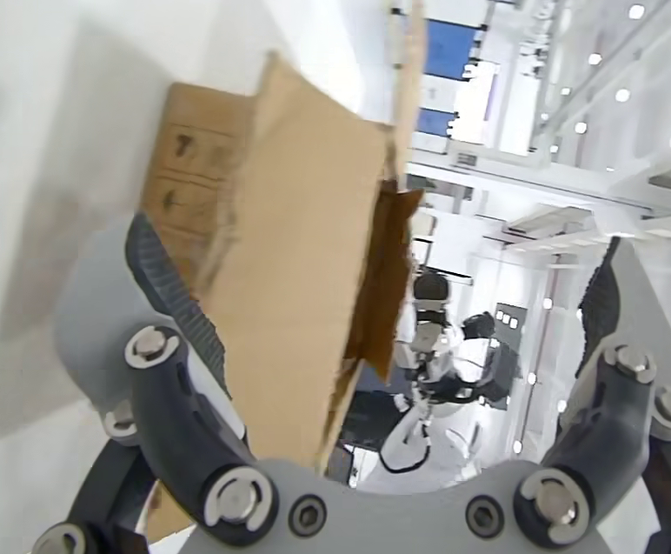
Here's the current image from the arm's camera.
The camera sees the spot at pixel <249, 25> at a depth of 0.38 meters.
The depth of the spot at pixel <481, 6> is 3.54 meters.
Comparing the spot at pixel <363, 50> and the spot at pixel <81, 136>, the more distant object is the spot at pixel <363, 50>.
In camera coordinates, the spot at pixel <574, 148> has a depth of 8.61 meters.
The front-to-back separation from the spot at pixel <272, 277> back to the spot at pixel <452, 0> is 3.33 meters.
